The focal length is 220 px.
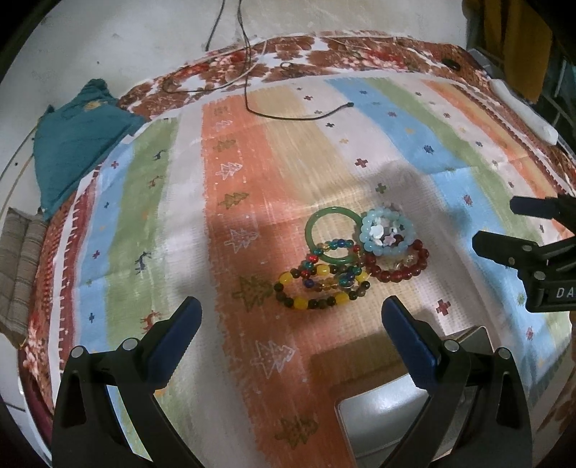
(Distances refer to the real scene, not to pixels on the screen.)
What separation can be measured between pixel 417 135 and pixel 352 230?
0.256m

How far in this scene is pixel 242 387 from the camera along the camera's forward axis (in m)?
0.170

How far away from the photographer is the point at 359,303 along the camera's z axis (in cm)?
21.0

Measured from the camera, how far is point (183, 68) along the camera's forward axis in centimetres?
56.3

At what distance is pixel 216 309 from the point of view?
213 mm

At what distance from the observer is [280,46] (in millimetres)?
562

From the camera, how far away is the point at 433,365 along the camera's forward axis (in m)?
0.056

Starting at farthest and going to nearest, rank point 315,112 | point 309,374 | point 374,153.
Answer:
point 315,112
point 374,153
point 309,374

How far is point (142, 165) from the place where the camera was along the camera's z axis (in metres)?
0.357

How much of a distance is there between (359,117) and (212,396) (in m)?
0.482

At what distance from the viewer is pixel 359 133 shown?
1.112 feet

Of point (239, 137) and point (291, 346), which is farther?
point (239, 137)

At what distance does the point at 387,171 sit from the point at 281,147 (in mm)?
168

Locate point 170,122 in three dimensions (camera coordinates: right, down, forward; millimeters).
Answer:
(-291, -275, 422)

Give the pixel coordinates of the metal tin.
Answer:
(392, 424)

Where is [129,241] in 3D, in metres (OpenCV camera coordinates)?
(-0.245, 0.006, 0.268)

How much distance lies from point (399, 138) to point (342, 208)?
0.198 metres

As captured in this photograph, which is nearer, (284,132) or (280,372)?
(280,372)
